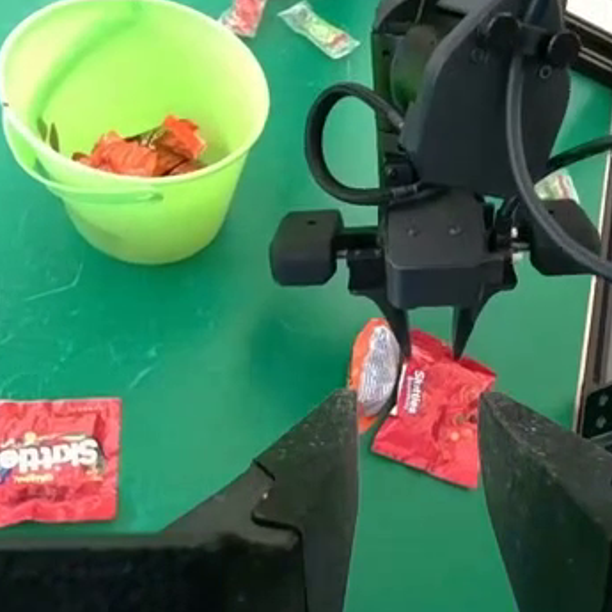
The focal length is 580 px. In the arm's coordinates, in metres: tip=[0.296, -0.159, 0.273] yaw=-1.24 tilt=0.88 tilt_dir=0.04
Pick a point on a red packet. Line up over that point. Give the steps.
Red packet: pixel (41, 472)
Going straight down, the gripper lands at: (235, 553)
Gap right in the picture ≈ -0.113 m
Gap up in the picture ≈ 0.039 m
Picture right, in the arm's axes = (cos(yaw), sin(yaw)) = (cos(-1.24), sin(-1.24)) = (0.325, -0.946)
Picture up, in the arm's axes = (-sin(yaw), cos(yaw)) = (0.946, 0.325)
Move = gap right * picture right + gap up * picture up = -0.113 * (0.325, -0.946) + 0.039 * (0.946, 0.325) = (0.000, 0.120) m
Target = tip + move = (0.296, -0.159) + (0.000, 0.120) = (0.296, -0.039) m
Distance to move = sqrt(0.000^2 + 0.120^2) = 0.120 m
Lined up already (within 0.02 m)? 0.120 >= 0.02, so no
